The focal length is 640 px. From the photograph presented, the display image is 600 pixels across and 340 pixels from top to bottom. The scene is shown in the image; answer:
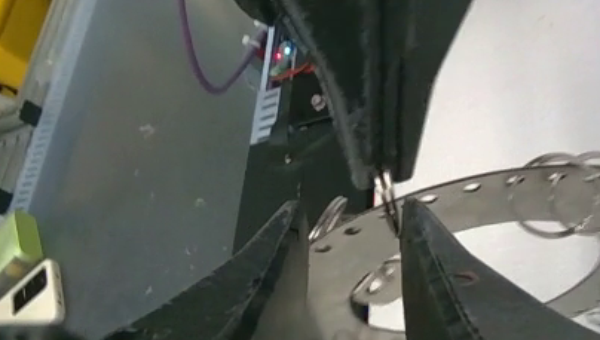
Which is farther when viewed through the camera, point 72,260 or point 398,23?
point 72,260

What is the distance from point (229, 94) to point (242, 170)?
9.8 cm

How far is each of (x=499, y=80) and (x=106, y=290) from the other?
0.41m

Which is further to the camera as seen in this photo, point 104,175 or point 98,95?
point 98,95

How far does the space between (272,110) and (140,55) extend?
0.852 feet

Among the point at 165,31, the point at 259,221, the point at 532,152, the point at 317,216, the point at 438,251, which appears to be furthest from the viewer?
the point at 165,31

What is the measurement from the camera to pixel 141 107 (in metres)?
0.73

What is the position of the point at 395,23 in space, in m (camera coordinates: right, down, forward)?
(0.018, -0.027, 0.114)

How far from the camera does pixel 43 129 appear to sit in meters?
0.83

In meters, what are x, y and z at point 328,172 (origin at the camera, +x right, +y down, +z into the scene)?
(0.025, 0.002, 0.521)

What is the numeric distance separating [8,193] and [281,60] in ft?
1.34

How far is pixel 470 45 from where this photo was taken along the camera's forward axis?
0.49 m

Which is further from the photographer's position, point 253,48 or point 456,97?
point 253,48

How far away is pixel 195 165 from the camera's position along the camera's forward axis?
62.9 cm

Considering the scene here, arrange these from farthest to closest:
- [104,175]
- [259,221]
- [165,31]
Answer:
[165,31]
[104,175]
[259,221]

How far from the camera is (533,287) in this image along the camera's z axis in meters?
0.38

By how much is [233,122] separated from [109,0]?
0.38m

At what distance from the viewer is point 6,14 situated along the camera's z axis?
2.29m

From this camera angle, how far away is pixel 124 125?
0.73m

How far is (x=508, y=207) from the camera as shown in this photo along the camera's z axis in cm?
16.2

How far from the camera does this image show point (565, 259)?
1.245ft

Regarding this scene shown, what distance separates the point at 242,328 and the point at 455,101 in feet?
1.39

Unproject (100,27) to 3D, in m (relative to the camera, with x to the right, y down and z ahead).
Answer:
(-0.264, -0.191, 0.871)
